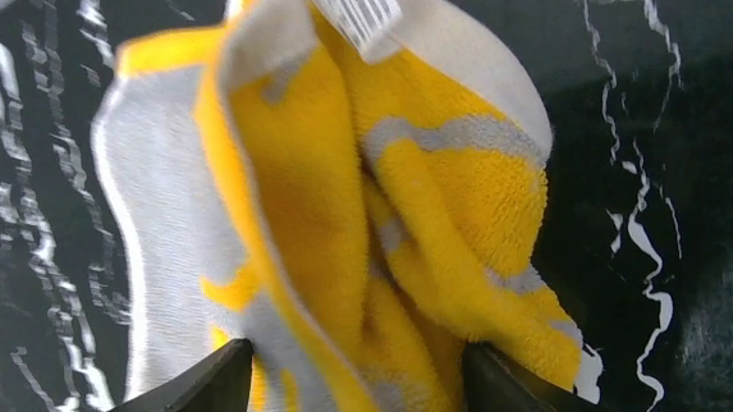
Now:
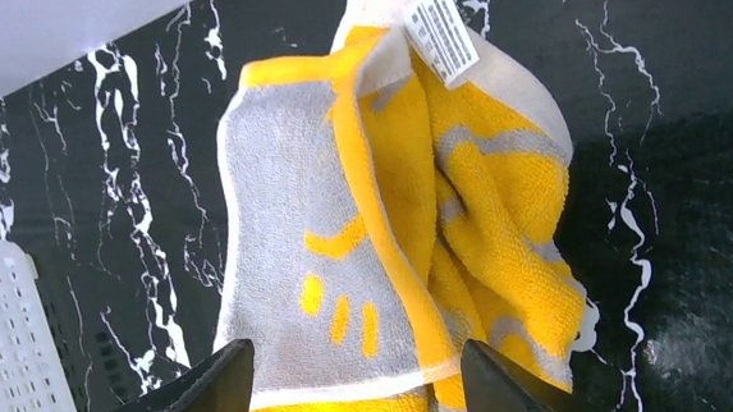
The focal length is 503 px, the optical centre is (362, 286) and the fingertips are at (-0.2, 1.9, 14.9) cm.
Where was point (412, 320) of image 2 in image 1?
[337, 400]
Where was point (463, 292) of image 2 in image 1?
[416, 344]
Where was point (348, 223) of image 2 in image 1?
[238, 268]
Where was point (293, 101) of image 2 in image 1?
[177, 93]
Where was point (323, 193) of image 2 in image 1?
[203, 226]
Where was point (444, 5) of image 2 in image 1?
out of view
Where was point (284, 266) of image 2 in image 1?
[196, 305]
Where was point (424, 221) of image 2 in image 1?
[349, 255]
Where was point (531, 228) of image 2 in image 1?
[499, 256]
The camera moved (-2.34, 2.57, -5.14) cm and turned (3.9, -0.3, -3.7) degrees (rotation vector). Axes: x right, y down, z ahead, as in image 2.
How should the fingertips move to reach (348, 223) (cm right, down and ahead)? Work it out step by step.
In image 1: (238, 268)
Lens distortion: small
Without the rotation = (238, 268) rotated by (-3.9, 0.3, 3.7) degrees = (241, 294)
Shift in x = 241 - 348 = -107 px
Pixels from centre = 241 - 362 = -121 px
Depth = (focal length · move right - pixels from centre · move ahead) / shift = (503 · (-2.34) - (-121) · (-5.14)) / (-107) = (-1177.02 - 621.94) / (-107) = -1798.96 / (-107) = 16.8 cm
Right of the camera = (x - centre x) · depth / focal length = (348 - 362) · 16.8 / 503 = -0.5 cm
Down from the camera = (y - centre y) · depth / focal length = (223 - 286) · 16.8 / 503 = -2.1 cm
Offset = (right, down, depth) - fingertips = (-0.5, -2.1, 16.8) - (-0.2, 1.9, 14.9) = (-0.3, -4.0, 1.9) cm
Would closing now pinch that exact spot? no
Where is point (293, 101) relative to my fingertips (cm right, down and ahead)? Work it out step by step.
In image 1: (177, 93)
Lens distortion: small
Without the rotation = (177, 93) rotated by (-3.9, 0.3, 3.7) degrees = (196, 121)
Shift in x = 196 - 293 = -97 px
Pixels from centre = 196 - 362 = -166 px
Depth = (focal length · move right - pixels from centre · move ahead) / shift = (503 · (-2.34) - (-166) · (-5.14)) / (-97) = (-1177.02 - 853.24) / (-97) = -2030.26 / (-97) = 20.9 cm
Right of the camera = (x - centre x) · depth / focal length = (293 - 362) · 20.9 / 503 = -2.9 cm
Down from the camera = (y - centre y) · depth / focal length = (101 - 286) · 20.9 / 503 = -7.7 cm
Offset = (right, down, depth) - fingertips = (-2.9, -7.7, 20.9) - (-0.2, 1.9, 14.9) = (-2.7, -9.6, 6.0) cm
Would closing now pinch that exact spot? no
